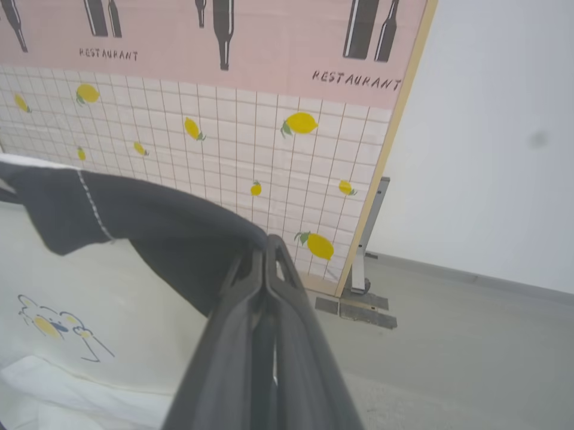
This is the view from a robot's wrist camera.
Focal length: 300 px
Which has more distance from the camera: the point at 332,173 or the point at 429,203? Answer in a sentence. Comparing the point at 332,173 and the point at 429,203, the more distant object is the point at 429,203.
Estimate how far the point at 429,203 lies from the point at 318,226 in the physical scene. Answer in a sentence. The point at 429,203 lies at a distance from the point at 318,226 of about 32.1 cm.
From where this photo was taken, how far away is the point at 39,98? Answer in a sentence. The camera sees the point at 39,98 at a depth of 77.0 cm.
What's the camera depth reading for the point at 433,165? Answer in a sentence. The depth of the point at 433,165 is 79.7 cm.
